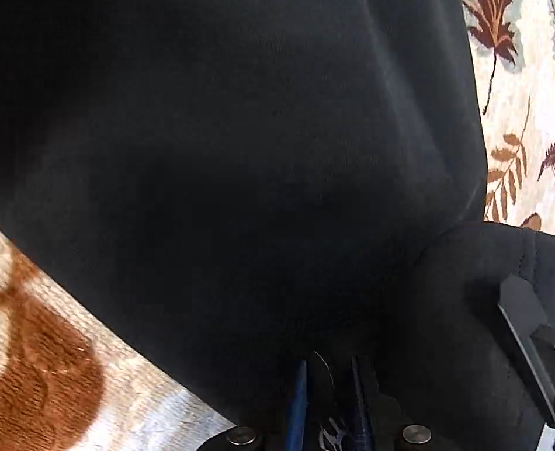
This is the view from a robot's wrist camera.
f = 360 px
Input: Has the spot at pixel [178, 357] got more than 5.7 centimetres of space between it and the camera?
Output: yes
Input: Has the spot at pixel [229, 155] got more than 5 centimetres of space between it and the camera?
Output: yes
Input: Has the spot at pixel [175, 364] got more than 17 centimetres of space between it and the camera?
Output: no
Input: Has the spot at pixel [186, 74] got more than 5.4 centimetres of space between it and the camera?
Output: yes
Input: Has the spot at pixel [239, 108] got more than 7.3 centimetres of space between it and the camera?
Output: yes
